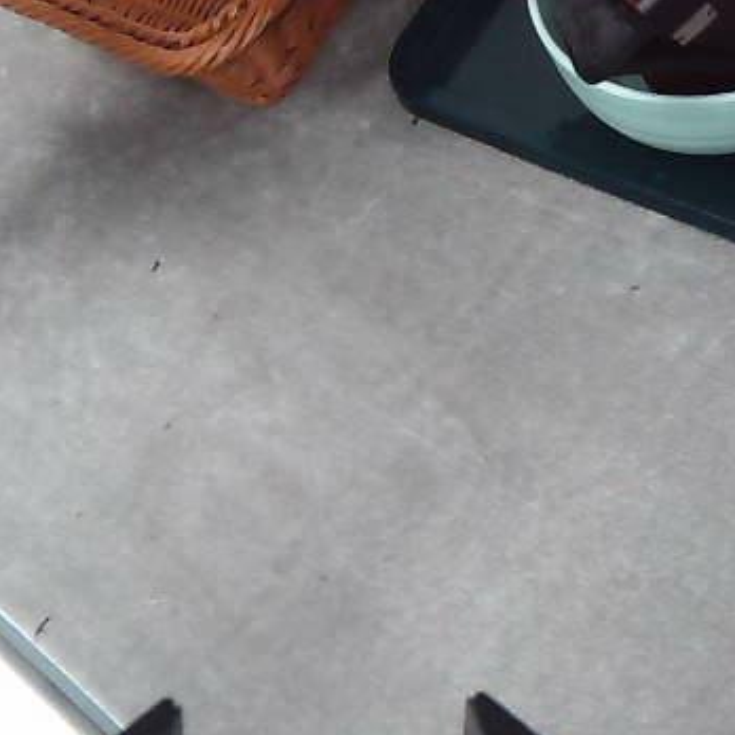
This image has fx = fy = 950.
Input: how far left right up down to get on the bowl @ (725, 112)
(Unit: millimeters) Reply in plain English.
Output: Depth aside, aligning with the bowl @ (725, 112) needs a move of 115 millimetres right and 76 millimetres up.
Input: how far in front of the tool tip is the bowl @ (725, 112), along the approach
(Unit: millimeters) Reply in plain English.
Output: Along where the gripper points, the separation between its tips and the bowl @ (725, 112) is 189 millimetres.
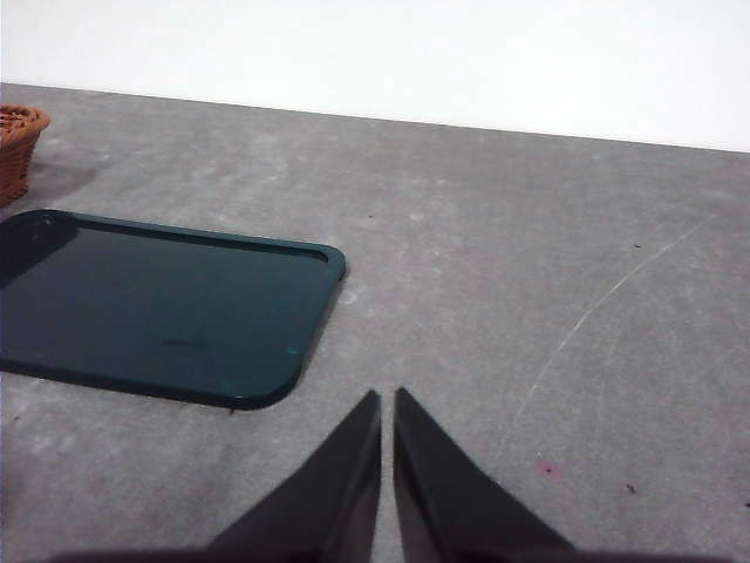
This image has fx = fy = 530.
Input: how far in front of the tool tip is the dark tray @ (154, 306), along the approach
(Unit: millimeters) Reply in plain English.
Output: Along where the gripper points, the separation between its tips and the dark tray @ (154, 306) is 204 millimetres.
